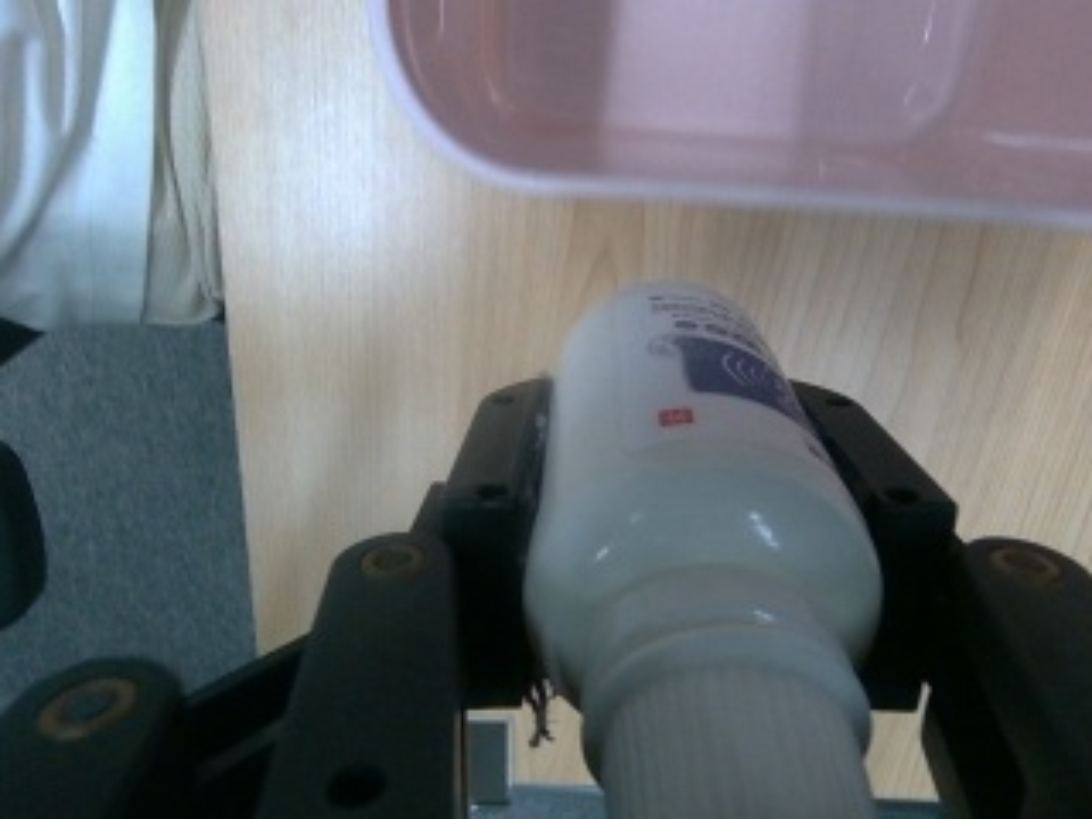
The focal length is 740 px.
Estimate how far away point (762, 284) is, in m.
0.253
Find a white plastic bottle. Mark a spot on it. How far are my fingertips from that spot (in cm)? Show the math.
Where the fingertips would meet: pixel (647, 452), depth ≈ 11.2 cm
White plastic bottle: pixel (704, 578), depth ≈ 6.3 cm
Forward = object depth − fingertip depth = 6.3 − 11.2 = -4.9 cm
Right of the fingertips ≈ 0.1 cm
Down from the fingertips ≈ 0.8 cm
Total distance = √(forward² + right² + down²) = √((-4.9)² + 0.1² + 0.8²) = 5.0 cm
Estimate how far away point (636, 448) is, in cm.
7.2
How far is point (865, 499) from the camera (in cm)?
7.8
